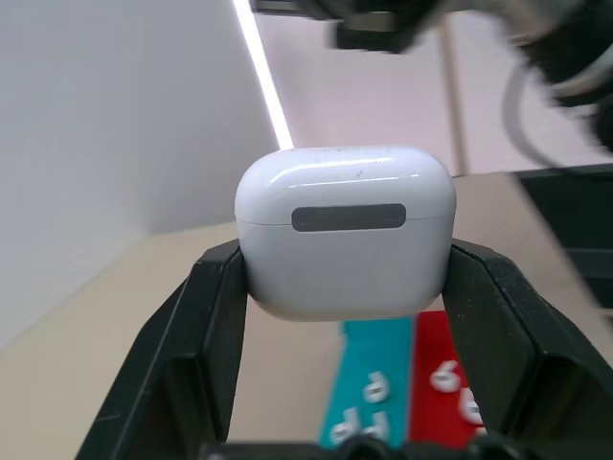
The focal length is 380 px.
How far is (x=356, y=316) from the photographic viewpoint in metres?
0.095

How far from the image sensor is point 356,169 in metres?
0.083

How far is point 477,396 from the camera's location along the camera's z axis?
0.245 feet

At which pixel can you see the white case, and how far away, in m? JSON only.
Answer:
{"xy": [345, 231], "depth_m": 0.085}

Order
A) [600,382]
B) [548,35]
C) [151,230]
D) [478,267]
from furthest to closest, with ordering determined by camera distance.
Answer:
[151,230] > [548,35] > [478,267] > [600,382]

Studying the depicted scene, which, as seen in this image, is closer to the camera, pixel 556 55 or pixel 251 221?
pixel 251 221

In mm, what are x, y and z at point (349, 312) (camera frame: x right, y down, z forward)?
(10, 20, 94)

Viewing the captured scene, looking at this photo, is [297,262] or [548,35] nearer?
[297,262]

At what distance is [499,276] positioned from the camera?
74 millimetres

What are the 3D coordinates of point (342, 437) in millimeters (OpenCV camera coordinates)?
(25, 150, 270)

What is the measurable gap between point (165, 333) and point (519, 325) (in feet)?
0.198

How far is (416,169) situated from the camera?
8.3 centimetres

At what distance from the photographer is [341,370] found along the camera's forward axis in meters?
0.336

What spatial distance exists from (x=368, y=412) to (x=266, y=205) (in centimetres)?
25.6

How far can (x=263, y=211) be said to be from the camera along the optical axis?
0.083 meters

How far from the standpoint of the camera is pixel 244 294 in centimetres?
9.5

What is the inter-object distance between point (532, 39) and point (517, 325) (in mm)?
261

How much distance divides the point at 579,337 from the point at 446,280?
3.5cm
